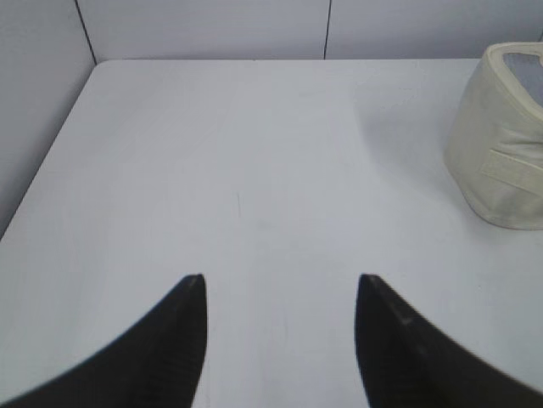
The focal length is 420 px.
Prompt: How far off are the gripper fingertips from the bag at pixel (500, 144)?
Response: Approximately 14.1 inches.

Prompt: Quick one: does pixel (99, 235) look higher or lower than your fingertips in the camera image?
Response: Higher.

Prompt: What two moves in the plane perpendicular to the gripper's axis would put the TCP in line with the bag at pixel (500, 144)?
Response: Right: 8.3 inches and down: 1.0 inches.

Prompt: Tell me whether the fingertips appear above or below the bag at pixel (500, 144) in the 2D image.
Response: Below.

